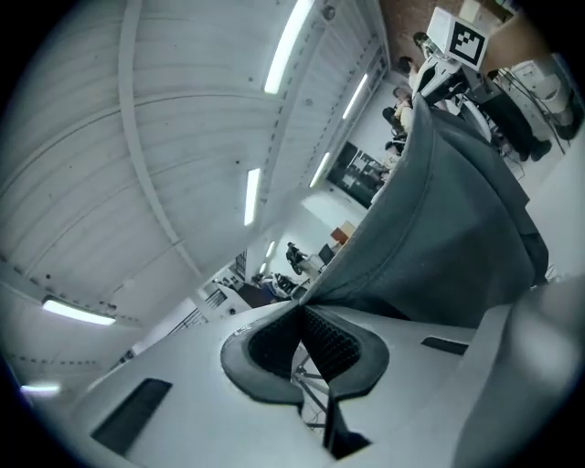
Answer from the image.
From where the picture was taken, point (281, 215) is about 4.96 m away.
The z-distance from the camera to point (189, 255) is 2.35 m.
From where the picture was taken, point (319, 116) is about 2.63 m away.
